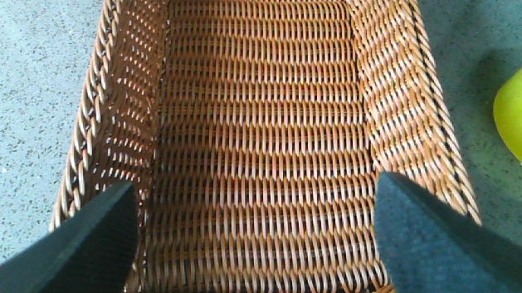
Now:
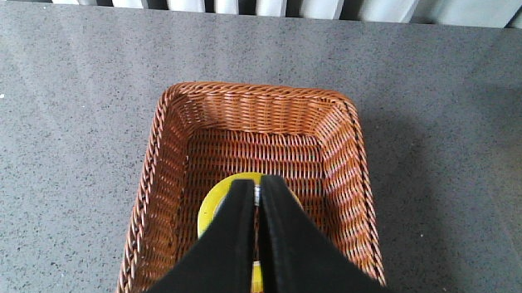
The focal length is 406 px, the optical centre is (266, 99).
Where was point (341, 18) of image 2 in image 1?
out of view
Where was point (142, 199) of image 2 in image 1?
[102, 55]
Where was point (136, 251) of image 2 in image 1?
[96, 119]
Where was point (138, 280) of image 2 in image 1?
[101, 159]
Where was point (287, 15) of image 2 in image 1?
out of view
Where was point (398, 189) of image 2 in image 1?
[451, 51]
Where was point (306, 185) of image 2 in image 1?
[331, 47]
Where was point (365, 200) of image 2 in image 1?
[419, 48]
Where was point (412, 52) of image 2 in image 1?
out of view
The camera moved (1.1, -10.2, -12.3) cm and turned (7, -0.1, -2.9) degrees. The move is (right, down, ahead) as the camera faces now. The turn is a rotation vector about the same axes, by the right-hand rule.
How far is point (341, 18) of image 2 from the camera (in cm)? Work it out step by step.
Same point in image 1: out of view, so can't triangulate
Depth ≈ 71.6 cm
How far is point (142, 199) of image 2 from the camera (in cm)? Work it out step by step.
Same point in image 1: (102, 55)
Lens distortion: small
Corrected for the turn = (102, 55) rotated by (-7, 0.1, 2.9) degrees = (105, 97)
Shift in y = 97 - 199 = -102 px
Pixels from centre = 97 - 99 = -2 px
Depth = (focal length × move down - pixels from centre × move ahead) / shift = (406 × (-10.2) - (-2) × (-12.3)) / (-102) = (-4141.2 - 24.6) / (-102) = -4165.8 / (-102) = 40.8 cm
